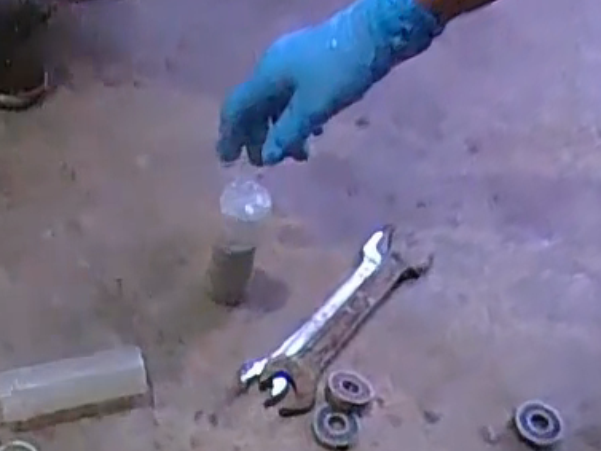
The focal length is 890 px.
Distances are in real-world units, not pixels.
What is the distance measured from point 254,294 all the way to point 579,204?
27.9cm

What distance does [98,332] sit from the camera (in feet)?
2.091

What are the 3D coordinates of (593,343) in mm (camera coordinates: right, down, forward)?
(203, 86, 688)

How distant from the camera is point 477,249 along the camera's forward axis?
73.1 cm

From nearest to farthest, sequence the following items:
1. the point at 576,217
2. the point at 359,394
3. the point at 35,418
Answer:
the point at 35,418
the point at 359,394
the point at 576,217

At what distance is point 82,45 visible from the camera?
788 mm

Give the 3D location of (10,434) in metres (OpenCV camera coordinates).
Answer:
(-0.195, 0.142, 0.569)

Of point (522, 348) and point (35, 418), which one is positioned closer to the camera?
point (35, 418)

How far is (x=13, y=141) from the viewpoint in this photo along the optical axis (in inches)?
28.22

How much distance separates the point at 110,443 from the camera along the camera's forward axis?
2.009ft

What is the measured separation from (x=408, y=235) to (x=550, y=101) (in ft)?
0.697

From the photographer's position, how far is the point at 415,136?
2.622ft

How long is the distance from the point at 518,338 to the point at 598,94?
11.12 inches

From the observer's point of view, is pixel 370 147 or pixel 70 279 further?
pixel 370 147

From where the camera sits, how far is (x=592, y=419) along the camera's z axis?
0.650m

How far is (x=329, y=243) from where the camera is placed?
0.721 metres

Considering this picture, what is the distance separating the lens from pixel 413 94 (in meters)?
0.825

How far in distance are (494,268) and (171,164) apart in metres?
0.277

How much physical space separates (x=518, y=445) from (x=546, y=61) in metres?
0.396

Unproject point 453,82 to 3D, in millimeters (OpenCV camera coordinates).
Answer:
(128, -125, 841)

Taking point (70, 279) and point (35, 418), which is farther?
point (70, 279)

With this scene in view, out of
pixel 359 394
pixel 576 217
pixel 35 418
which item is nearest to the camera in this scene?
pixel 35 418

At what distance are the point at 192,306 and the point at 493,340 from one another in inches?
8.61
